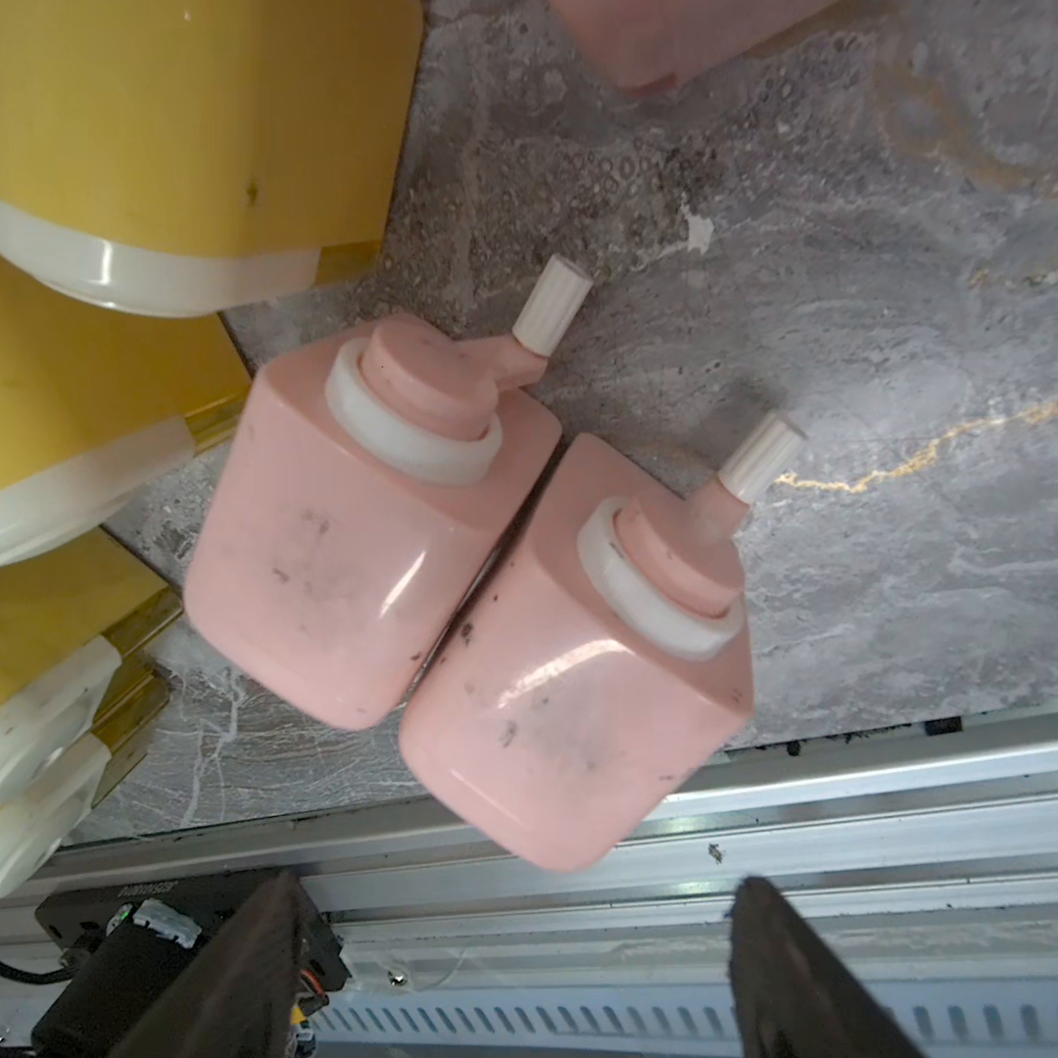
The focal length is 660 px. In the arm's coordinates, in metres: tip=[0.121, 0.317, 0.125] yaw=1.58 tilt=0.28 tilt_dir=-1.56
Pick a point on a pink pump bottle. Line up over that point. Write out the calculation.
Pink pump bottle: pixel (587, 686)
Spot straight below the gripper: (575, 746)
Offset right in the image ~ 0.001 m
Offset up in the image ~ 0.013 m
Image right, in the arm's axes = (cos(yaw), sin(yaw)) = (cos(1.58), sin(1.58)) = (-0.009, 1.000)
Image up, in the arm's axes = (-sin(yaw), cos(yaw)) = (-1.000, -0.009)
Move = offset right * image right + offset up * image up = 0.001 * (-0.009, 1.000) + 0.013 * (-1.000, -0.009) = (-0.013, 0.001) m
New position = tip + move = (0.121, 0.317) + (-0.013, 0.001) = (0.108, 0.318) m
Distance to move = sqrt((-0.013)**2 + 0.001**2) = 0.013 m
Lined up before the move (within 0.02 m)? 0.013 < 0.02, so yes
